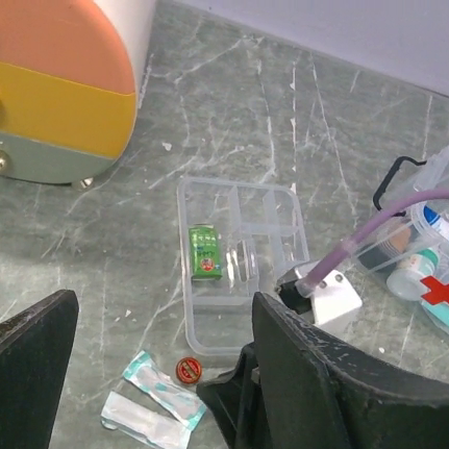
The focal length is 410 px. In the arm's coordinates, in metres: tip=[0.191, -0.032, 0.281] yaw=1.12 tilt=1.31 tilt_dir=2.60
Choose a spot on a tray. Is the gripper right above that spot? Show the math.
Tray: pixel (239, 260)
Spot straight below the gripper: (100, 384)
Offset right in the image ≈ 0.150 m
Offset up in the image ≈ 0.145 m
Image right, in the arm's axes = (cos(yaw), sin(yaw)) = (cos(1.12), sin(1.12)) = (0.436, 0.900)
Image up, in the arm's axes = (-sin(yaw), cos(yaw)) = (-0.900, 0.436)
Move = offset right × image right + offset up × image up = 0.150 × (0.436, 0.900) + 0.145 × (-0.900, 0.436) = (-0.065, 0.198) m
Target = tip + move = (0.191, -0.032) + (-0.065, 0.198) = (0.126, 0.166) m
Distance to move = √((-0.065)² + 0.198²) = 0.208 m
Lined up (within 0.02 m)? 0.208 ≥ 0.02, so no
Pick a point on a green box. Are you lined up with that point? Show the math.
Green box: pixel (205, 252)
Spot straight below the gripper: (100, 384)
Offset right in the image ≈ 0.099 m
Offset up in the image ≈ 0.139 m
Image right, in the arm's axes = (cos(yaw), sin(yaw)) = (cos(1.12), sin(1.12)) = (0.436, 0.900)
Image up, in the arm's axes = (-sin(yaw), cos(yaw)) = (-0.900, 0.436)
Move = offset right × image right + offset up × image up = 0.099 × (0.436, 0.900) + 0.139 × (-0.900, 0.436) = (-0.082, 0.150) m
Target = tip + move = (0.191, -0.032) + (-0.082, 0.150) = (0.109, 0.118) m
Distance to move = √((-0.082)² + 0.150²) = 0.171 m
Lined up (within 0.02 m)? 0.171 ≥ 0.02, so no
